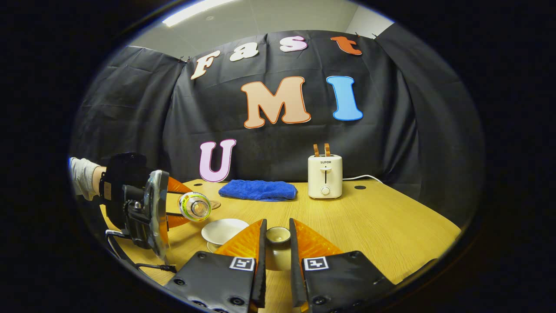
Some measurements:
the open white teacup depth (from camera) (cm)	20.8
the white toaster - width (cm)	12.7
